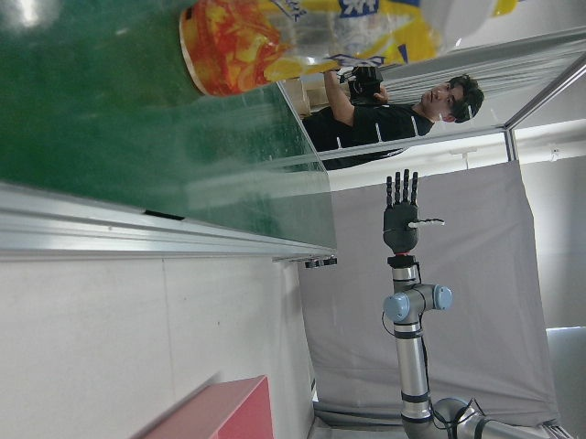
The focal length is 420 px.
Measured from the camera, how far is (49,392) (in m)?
0.396

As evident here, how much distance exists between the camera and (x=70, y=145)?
6.46 inches

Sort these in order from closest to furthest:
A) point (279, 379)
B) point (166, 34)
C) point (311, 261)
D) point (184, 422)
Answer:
1. point (166, 34)
2. point (184, 422)
3. point (279, 379)
4. point (311, 261)

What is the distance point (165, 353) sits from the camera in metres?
0.621

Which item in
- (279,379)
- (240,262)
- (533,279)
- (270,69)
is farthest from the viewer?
(533,279)

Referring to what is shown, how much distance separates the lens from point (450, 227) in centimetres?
170.7

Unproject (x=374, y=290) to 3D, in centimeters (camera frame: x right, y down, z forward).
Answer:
(32.8, 29.4, 174.5)

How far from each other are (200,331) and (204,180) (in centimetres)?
52.2

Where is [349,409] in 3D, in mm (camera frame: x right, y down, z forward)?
(224, 780, 1731)

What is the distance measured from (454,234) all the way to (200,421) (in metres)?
1.390

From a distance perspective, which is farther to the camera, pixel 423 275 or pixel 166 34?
pixel 423 275

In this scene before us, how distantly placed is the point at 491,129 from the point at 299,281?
101.0 cm

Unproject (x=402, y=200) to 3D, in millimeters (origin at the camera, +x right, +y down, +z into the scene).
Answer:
(361, -62, 1412)

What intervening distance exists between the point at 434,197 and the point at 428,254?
0.238 m

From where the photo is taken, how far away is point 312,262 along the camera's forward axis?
1.451 metres

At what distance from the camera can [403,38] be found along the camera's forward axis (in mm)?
270

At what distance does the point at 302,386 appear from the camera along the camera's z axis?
1583 millimetres

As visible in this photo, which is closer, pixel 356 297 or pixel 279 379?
pixel 279 379

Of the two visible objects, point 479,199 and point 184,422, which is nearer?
point 184,422

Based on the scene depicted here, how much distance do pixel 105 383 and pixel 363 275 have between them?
1.375m

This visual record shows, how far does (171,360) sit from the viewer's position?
25.08 inches

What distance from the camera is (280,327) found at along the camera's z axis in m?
1.348

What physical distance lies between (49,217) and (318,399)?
1.796 metres
